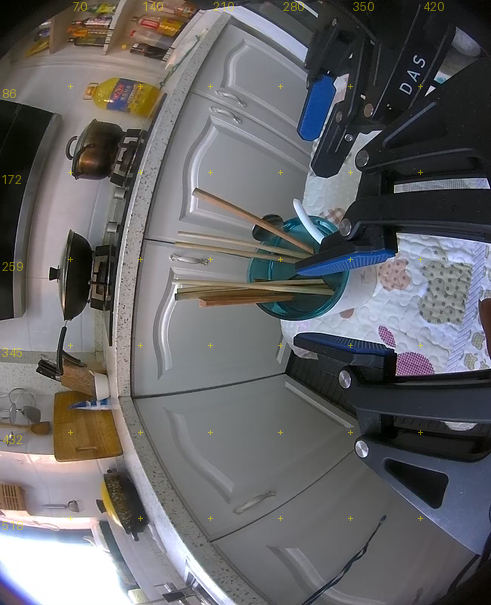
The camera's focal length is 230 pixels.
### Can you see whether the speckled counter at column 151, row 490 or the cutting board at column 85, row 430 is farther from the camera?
the cutting board

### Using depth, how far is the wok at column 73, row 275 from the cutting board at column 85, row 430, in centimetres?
roughly 58.8 cm

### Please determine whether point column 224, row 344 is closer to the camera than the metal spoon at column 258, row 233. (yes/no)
no

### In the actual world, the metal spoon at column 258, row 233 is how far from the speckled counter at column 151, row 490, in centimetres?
roughly 50.4 cm

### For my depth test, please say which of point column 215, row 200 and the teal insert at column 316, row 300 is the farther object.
the teal insert at column 316, row 300

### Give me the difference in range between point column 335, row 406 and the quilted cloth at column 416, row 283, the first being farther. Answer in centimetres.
roughly 56.0 cm

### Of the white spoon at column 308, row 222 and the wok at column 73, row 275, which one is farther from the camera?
the wok

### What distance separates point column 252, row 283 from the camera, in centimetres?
roughly 27.1 cm

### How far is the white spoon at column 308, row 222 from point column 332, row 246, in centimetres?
roughly 16.9 cm

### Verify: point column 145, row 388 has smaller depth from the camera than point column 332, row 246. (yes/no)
no

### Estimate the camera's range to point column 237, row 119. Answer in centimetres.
roughly 53.5 cm

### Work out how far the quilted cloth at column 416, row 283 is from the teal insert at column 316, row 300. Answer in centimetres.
roughly 14.3 cm

